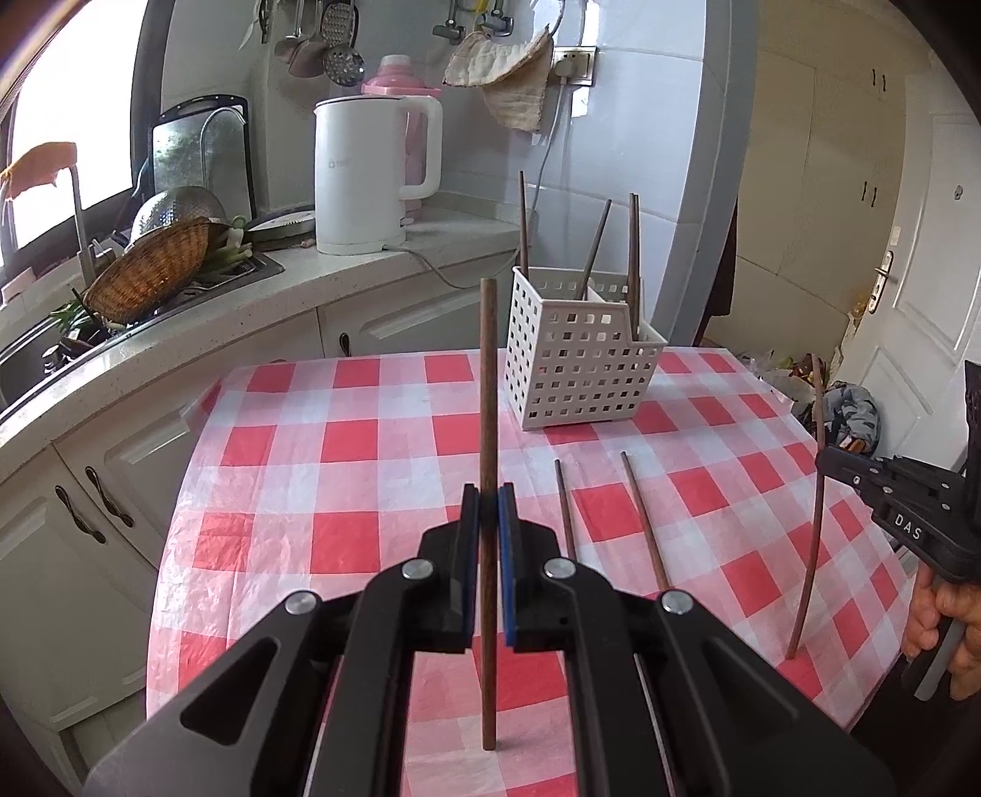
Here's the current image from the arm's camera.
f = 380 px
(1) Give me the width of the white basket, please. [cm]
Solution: 15.9
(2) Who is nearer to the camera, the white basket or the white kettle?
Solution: white basket
